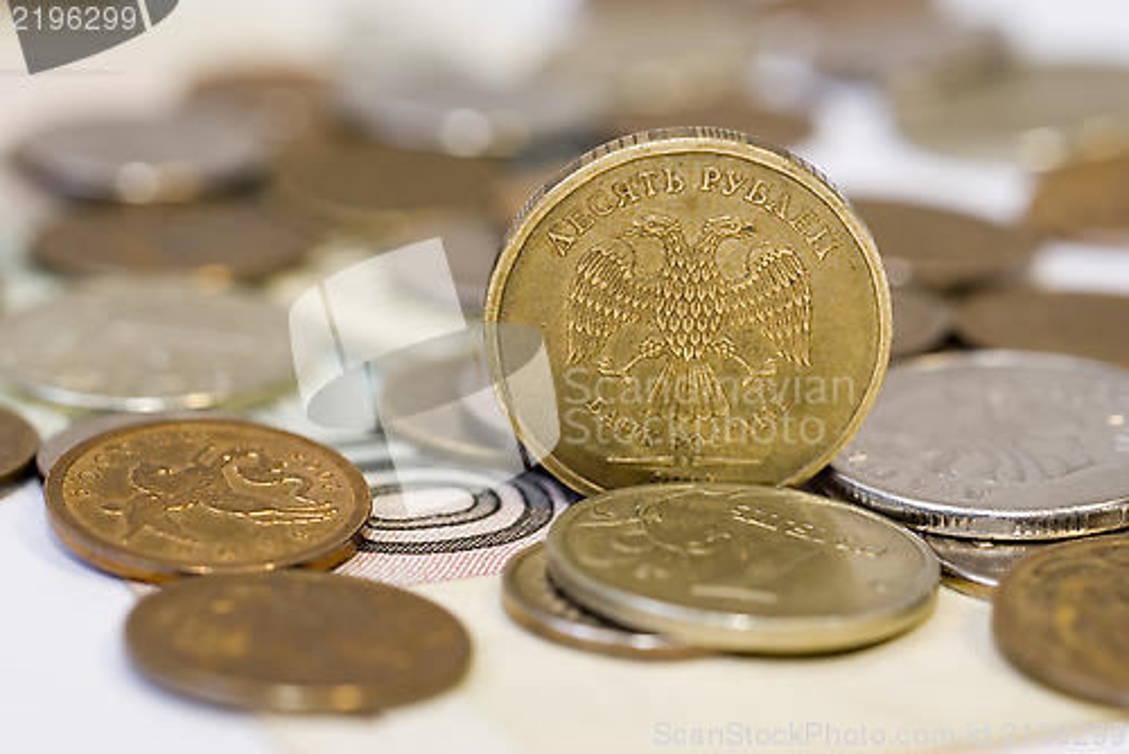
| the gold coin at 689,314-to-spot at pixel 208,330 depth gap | 0.027 m |
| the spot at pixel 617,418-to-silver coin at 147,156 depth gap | 0.058 m |
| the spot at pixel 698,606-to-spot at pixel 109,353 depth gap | 0.035 m |
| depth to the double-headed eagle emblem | 0.131 m |
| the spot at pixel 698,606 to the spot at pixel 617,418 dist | 0.018 m |
